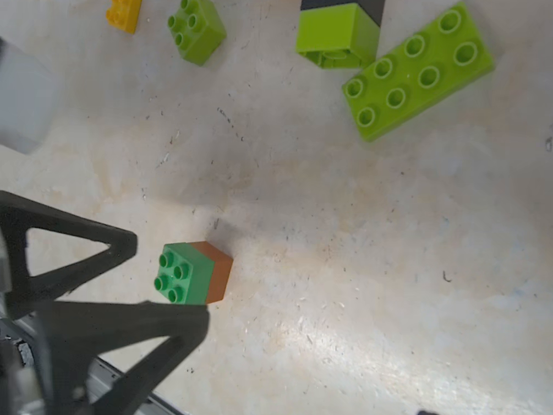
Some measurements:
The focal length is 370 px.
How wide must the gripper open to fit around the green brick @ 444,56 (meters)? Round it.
0.03 meters

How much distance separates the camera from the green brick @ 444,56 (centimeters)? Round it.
17 centimeters

